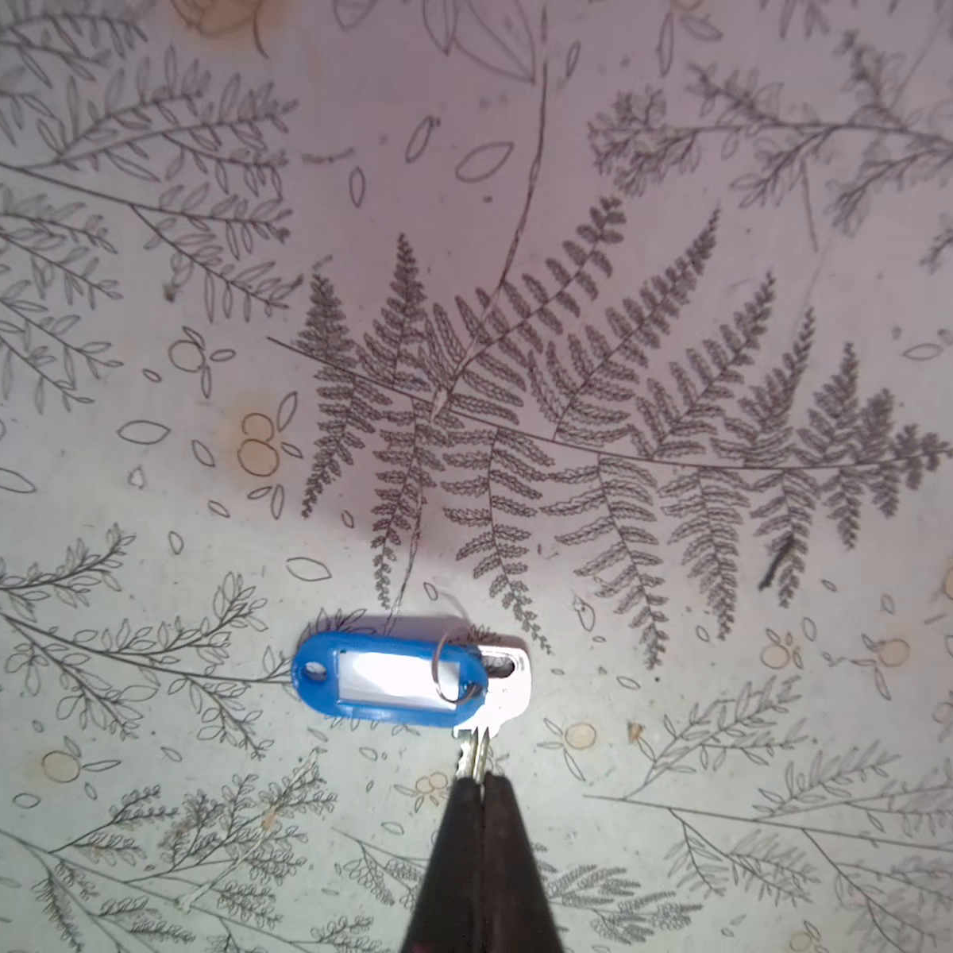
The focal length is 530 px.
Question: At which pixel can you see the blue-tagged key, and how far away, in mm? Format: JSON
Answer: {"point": [506, 681], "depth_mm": 137}

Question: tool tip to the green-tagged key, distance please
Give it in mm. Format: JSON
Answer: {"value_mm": null}

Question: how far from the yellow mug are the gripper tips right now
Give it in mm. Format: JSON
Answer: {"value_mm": null}

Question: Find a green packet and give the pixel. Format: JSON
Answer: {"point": null}

